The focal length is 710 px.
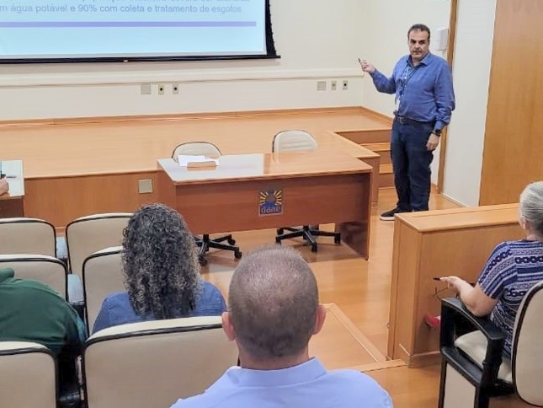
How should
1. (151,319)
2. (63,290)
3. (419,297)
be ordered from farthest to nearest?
1. (419,297)
2. (63,290)
3. (151,319)

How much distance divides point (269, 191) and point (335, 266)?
0.72 metres

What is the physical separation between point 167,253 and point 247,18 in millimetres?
6104

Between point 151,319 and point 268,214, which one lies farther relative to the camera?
point 268,214

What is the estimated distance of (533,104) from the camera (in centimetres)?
529

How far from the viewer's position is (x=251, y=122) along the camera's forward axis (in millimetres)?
7890

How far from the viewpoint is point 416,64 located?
5.40 meters

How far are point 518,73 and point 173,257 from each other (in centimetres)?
416

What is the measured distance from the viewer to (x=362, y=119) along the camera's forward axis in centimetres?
793

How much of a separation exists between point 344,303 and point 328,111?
428 centimetres

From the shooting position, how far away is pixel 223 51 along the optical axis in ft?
25.7

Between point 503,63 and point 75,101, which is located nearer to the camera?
point 503,63

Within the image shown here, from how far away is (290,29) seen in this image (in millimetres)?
7995

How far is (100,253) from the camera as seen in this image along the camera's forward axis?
275 cm

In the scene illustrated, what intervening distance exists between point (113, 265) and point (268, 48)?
5.59 meters

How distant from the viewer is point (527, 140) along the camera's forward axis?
17.7 ft

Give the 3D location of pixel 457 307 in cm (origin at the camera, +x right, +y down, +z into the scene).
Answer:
(71, 39, 264)

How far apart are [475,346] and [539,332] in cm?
38

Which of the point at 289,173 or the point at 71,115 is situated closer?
the point at 289,173

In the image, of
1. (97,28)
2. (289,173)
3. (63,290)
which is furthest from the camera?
(97,28)

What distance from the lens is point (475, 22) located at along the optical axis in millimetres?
6005

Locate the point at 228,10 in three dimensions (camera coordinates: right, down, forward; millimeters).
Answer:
(-450, -2067, 7736)

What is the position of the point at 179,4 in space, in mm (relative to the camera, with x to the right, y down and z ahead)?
(-942, -2069, 7566)
